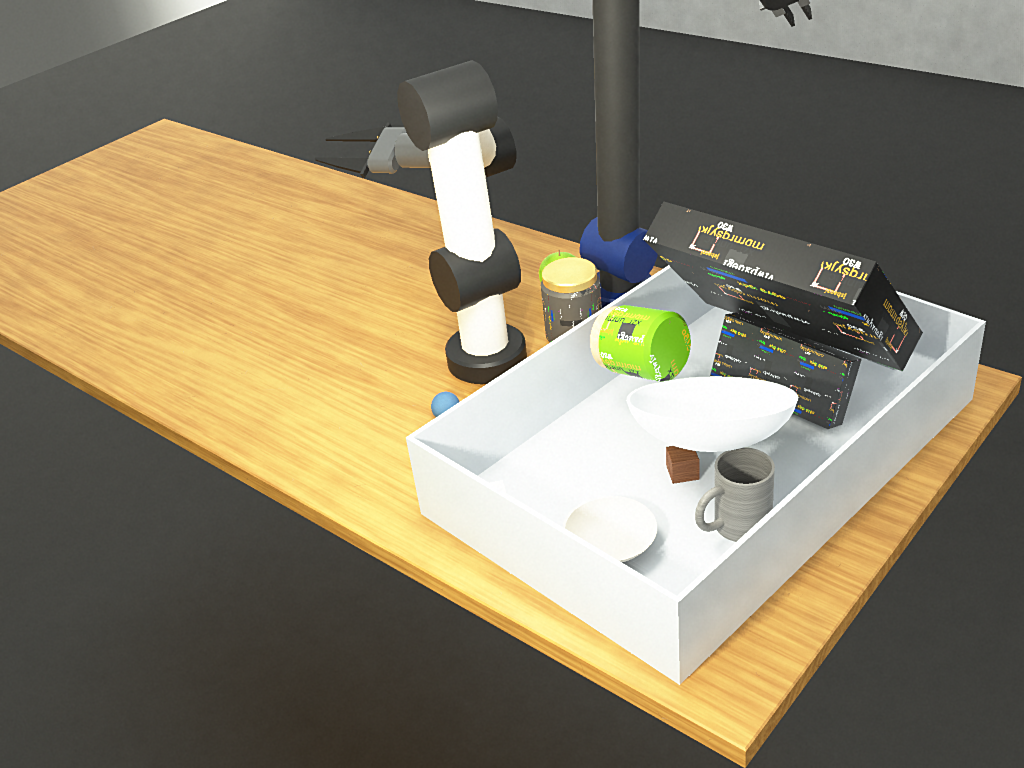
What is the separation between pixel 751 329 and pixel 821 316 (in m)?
0.16

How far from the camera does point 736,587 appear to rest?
1143 mm

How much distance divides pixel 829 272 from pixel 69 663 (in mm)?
1728

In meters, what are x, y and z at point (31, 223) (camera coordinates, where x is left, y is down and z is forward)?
(0.925, -0.309, 2.167)

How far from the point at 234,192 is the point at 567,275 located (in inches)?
35.04

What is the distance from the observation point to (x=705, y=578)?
3.560 feet

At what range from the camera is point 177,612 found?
2.33 metres

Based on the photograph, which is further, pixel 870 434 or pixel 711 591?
pixel 870 434

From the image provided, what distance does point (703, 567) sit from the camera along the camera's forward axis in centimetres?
125.4

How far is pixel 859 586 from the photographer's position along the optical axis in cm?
121.3

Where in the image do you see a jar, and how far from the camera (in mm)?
(641, 342), 1354 mm

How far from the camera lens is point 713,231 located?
134.4 cm

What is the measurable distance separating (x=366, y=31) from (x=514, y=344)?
4.04m

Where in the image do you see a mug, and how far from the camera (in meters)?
(738, 498), 1.241 meters

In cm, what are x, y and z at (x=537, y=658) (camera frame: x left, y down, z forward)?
(-4.8, 52.0, 213.1)

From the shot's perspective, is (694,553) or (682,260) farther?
(682,260)

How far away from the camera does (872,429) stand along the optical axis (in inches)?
49.09

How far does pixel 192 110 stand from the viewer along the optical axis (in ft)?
15.25
